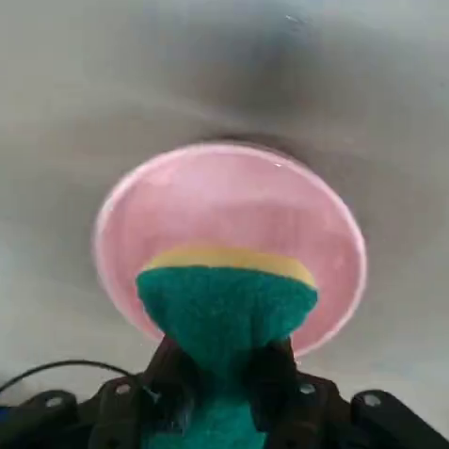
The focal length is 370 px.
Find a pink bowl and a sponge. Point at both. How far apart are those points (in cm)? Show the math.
Pink bowl: at (216, 193), depth ≈ 20.8 cm
Sponge: at (224, 301), depth ≈ 12.3 cm
Offset in the image plane ≈ 4.6 cm
Depth offset = 20.8 − 12.3 = 8.5 cm
Total distance = √(offset in the image plane² + depth offset²) = √(4.6² + 8.5²) = 9.7 cm
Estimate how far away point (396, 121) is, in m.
0.19
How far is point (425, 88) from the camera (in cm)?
18.1
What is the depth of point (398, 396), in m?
0.30
